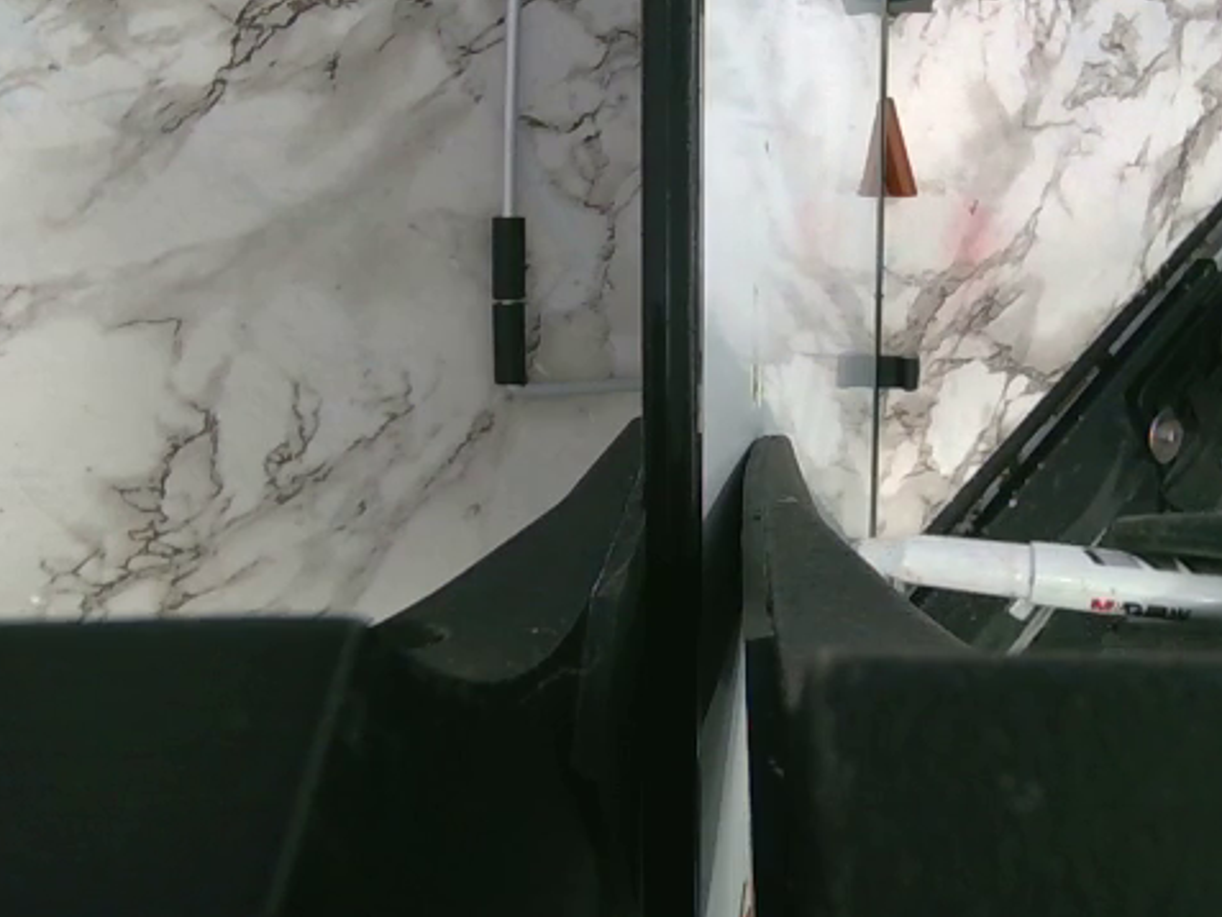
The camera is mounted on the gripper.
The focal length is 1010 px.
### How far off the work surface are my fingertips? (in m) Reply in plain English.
The drop is 0.185 m.

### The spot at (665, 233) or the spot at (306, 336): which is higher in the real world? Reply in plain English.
It's the spot at (665, 233).

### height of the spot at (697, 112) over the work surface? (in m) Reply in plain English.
It's 0.221 m up.

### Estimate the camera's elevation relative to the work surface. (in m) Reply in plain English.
It's 0.308 m up.

